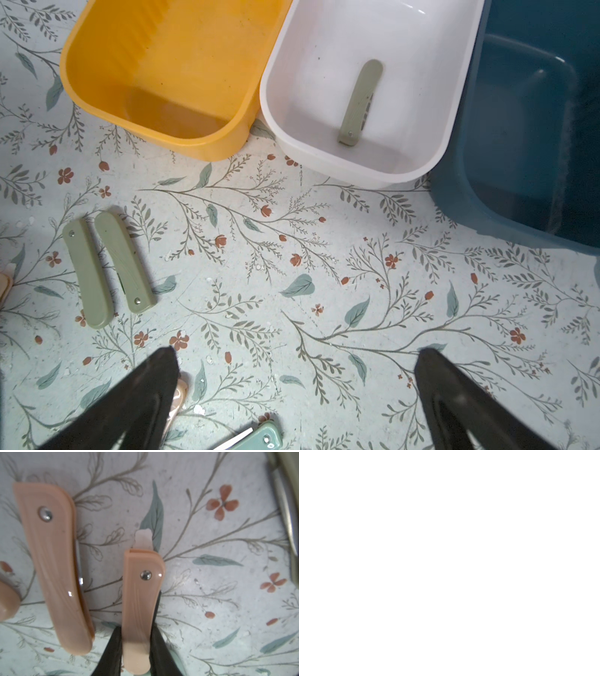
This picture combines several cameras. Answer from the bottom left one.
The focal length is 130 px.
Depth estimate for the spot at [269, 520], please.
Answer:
About 6.7 cm.
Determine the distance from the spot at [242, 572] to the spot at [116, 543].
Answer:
About 7.5 cm.
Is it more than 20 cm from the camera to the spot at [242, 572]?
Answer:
No.
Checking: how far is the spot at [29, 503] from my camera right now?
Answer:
About 5.2 cm.
